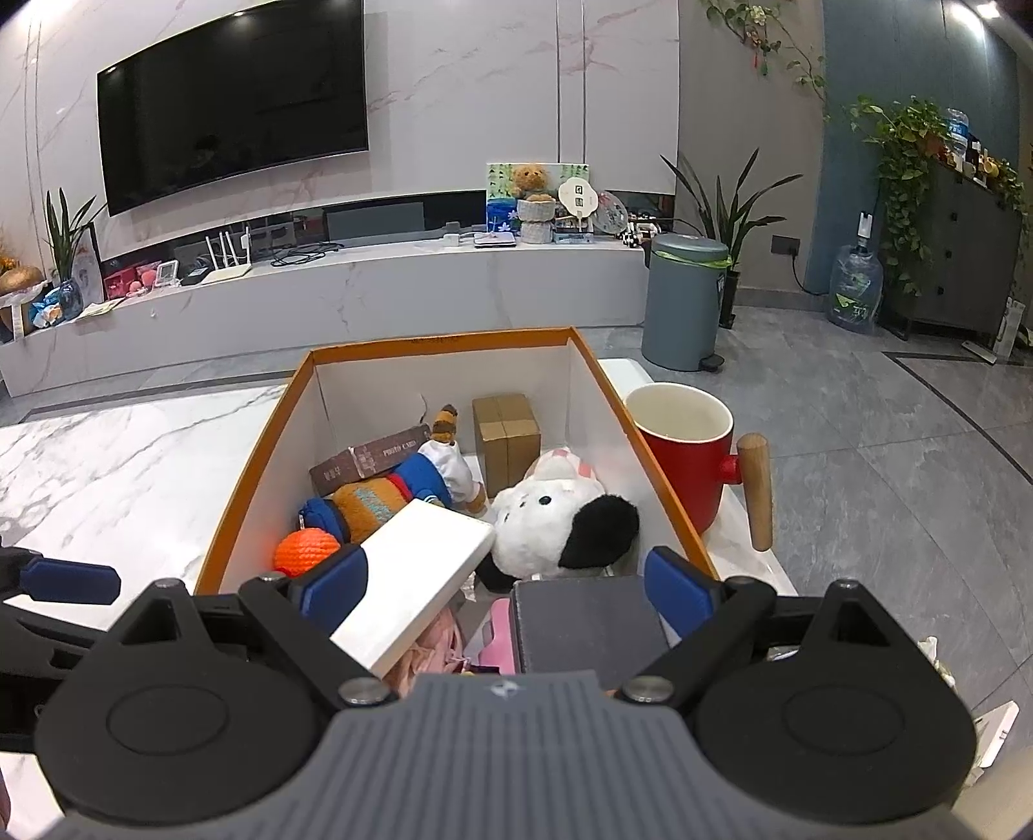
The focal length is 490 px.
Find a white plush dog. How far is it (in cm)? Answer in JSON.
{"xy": [555, 517], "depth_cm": 26.2}
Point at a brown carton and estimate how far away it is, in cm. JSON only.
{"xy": [506, 439], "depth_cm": 35.3}
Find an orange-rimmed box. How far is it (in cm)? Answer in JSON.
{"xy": [258, 451], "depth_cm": 25.2}
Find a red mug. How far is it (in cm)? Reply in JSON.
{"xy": [684, 458], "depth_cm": 29.9}
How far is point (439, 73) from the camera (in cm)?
140.9
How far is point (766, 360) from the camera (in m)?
1.562
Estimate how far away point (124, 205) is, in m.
1.369
